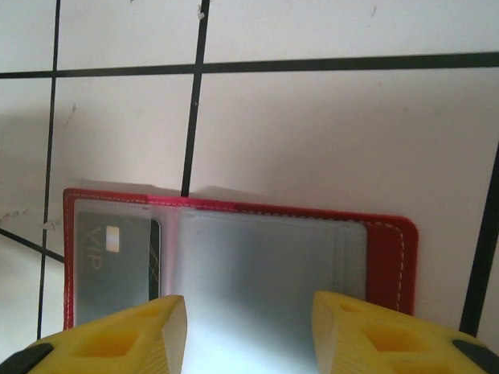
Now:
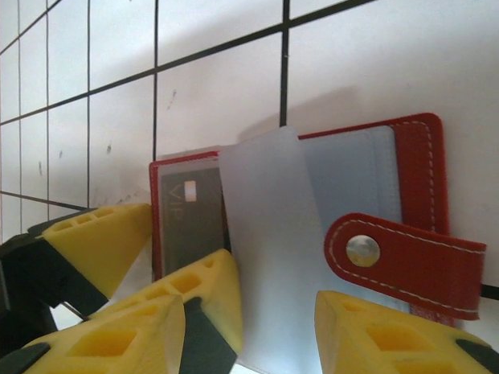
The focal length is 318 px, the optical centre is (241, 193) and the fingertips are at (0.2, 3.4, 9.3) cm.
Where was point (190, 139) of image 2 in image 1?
[89, 166]
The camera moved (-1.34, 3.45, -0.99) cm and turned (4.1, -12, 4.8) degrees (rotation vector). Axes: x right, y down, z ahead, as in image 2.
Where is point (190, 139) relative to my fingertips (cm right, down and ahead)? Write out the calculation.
Same point in image 1: (89, 166)
Lens distortion: small
With the camera's turn undone = (89, 166) rotated by (-4.1, 12, -4.8) degrees = (164, 199)
Disparity in y = 199 − 139 = 60 px
Pixels from centre = 199 − 193 = 6 px
Depth = (focal length × move down − pixels from centre × move ahead) / disparity = (318 × 3.45 − 6 × (-0.99)) / 60 = (1097.1 − (-5.94)) / 60 = 1103.04 / 60 = 18.4 cm
Right of the camera = (x − centre x) × depth / focal length = (190 − 241) × 18.4 / 318 = -3.0 cm
Down from the camera = (y − centre y) × depth / focal length = (139 − 193) × 18.4 / 318 = -3.1 cm
Offset = (right, down, depth) − fingertips = (-3.0, -3.1, 18.4) − (0.2, 3.4, 9.3) = (-3.2, -6.5, 9.1) cm
Between the fingers? no
